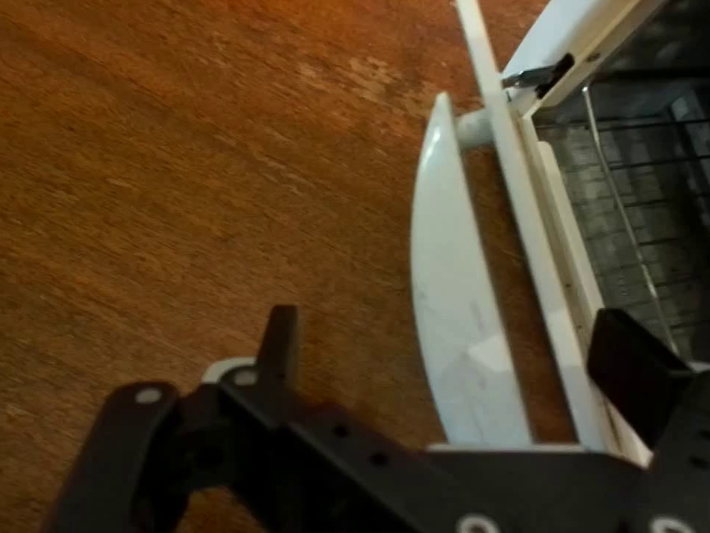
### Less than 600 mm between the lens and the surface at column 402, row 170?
yep

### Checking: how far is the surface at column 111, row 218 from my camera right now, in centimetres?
I'd estimate 28.0 cm.

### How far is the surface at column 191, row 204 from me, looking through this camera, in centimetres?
Maybe 29.2 cm.

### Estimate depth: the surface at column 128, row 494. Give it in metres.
About 0.082 m from the camera.

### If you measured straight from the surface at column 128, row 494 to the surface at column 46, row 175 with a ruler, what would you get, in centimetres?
Roughly 24.8 cm.

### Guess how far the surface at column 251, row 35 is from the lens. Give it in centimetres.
It's 33.2 cm away.

